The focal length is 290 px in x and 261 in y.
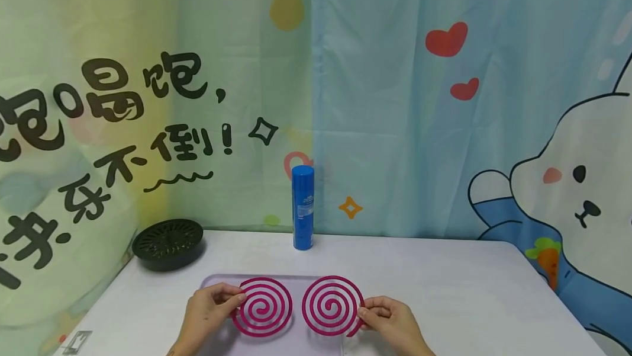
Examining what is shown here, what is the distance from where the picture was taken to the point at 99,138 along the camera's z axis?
56.0 centimetres

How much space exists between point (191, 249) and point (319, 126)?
45.5 centimetres

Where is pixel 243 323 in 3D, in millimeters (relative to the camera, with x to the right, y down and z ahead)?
(-134, 298, 528)

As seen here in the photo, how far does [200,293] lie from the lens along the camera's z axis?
1.616 ft

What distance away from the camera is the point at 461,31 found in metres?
0.56

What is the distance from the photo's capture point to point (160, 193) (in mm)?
738

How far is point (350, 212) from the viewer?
0.78 metres

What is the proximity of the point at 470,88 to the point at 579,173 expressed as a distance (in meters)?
0.30

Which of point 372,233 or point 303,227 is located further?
point 372,233

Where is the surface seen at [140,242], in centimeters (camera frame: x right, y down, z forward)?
(-42.6, 17.3, 69.3)

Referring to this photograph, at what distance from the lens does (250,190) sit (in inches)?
30.57

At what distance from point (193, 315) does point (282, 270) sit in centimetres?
24.9

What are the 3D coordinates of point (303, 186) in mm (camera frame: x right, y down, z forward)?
(-29, 22, 652)

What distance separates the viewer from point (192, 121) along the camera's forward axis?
26.20 inches

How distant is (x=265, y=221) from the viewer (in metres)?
0.81

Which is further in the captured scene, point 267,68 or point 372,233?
point 372,233

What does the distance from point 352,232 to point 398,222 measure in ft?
0.42

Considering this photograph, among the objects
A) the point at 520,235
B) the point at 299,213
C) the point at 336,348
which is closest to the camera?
the point at 336,348

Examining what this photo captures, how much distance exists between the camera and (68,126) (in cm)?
50.2

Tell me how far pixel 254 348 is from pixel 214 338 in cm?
7.5

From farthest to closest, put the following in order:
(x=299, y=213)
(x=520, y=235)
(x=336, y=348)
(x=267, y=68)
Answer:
1. (x=520, y=235)
2. (x=299, y=213)
3. (x=267, y=68)
4. (x=336, y=348)

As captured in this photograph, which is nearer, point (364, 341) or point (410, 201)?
point (364, 341)

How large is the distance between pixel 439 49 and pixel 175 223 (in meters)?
0.74
